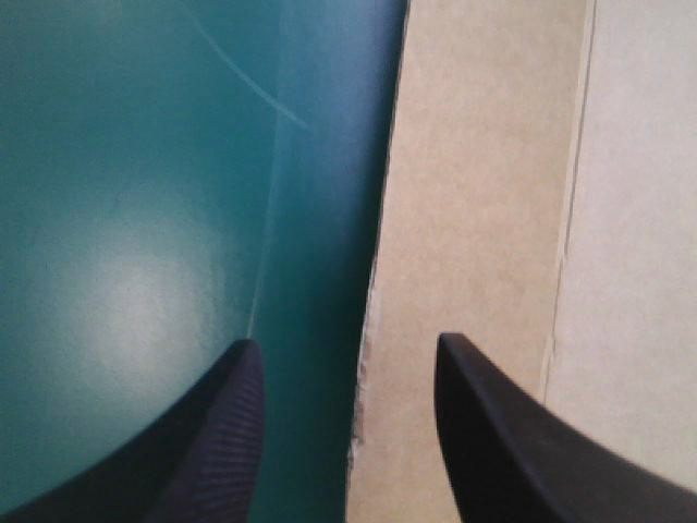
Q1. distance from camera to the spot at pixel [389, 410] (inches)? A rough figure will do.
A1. Somewhere near 9 inches.

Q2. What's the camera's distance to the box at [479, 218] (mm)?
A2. Around 220 millimetres.

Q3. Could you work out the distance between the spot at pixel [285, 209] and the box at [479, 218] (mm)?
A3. Roughly 79 millimetres in a straight line.

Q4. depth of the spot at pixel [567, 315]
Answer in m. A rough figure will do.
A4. Approximately 0.22 metres.

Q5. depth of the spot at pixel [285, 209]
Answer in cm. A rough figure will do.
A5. 22 centimetres from the camera.

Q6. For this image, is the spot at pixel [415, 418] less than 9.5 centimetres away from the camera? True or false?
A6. False.

